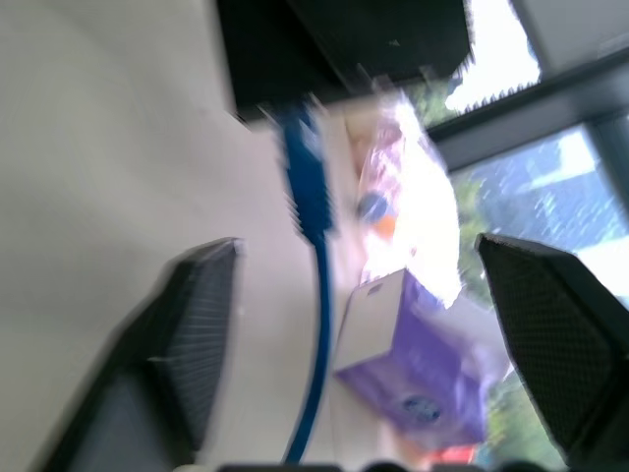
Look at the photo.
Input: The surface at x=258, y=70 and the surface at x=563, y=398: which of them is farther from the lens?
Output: surface at x=258, y=70
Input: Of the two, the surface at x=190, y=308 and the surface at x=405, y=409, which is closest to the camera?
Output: surface at x=190, y=308
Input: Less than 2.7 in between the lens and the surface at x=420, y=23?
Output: no
